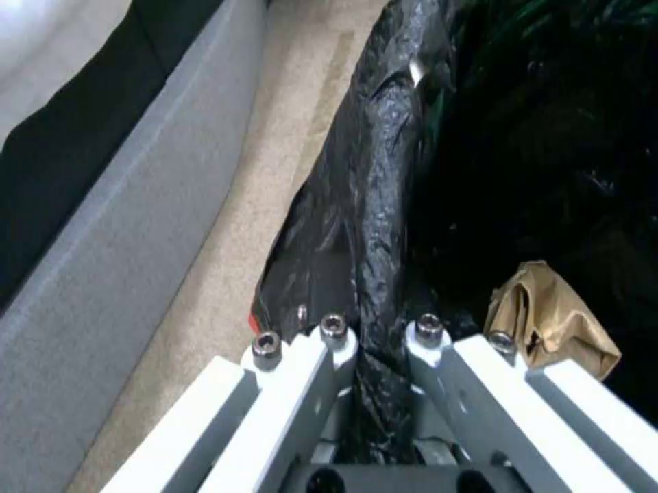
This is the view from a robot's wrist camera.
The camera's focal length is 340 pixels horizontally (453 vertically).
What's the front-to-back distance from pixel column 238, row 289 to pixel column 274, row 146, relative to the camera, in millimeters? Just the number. 178
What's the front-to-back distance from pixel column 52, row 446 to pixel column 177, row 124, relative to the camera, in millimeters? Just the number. 127
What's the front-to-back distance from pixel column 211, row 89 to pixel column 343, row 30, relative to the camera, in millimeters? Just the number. 323
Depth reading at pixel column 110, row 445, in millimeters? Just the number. 428
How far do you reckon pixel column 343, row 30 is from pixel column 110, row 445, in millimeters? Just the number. 867
